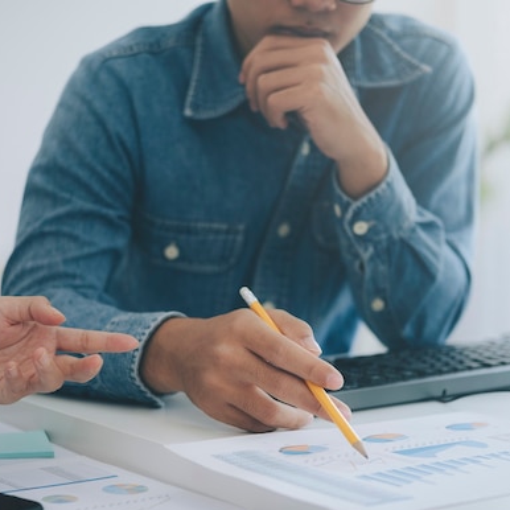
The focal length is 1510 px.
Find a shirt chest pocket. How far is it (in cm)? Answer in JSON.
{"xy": [192, 245], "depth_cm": 156.1}
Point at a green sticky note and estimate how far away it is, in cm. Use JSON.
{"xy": [1, 445], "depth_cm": 111.8}
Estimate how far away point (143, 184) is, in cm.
153.5
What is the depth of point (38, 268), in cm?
140.1
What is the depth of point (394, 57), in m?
1.654
